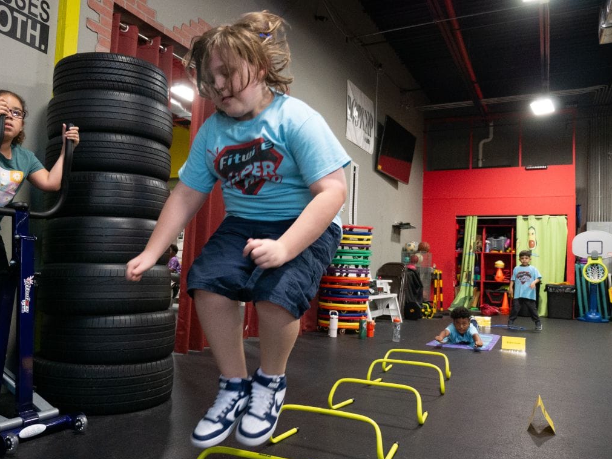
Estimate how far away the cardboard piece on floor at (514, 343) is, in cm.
498.4
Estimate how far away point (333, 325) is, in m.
5.625
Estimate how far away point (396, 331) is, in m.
5.500
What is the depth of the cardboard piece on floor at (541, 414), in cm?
242.8
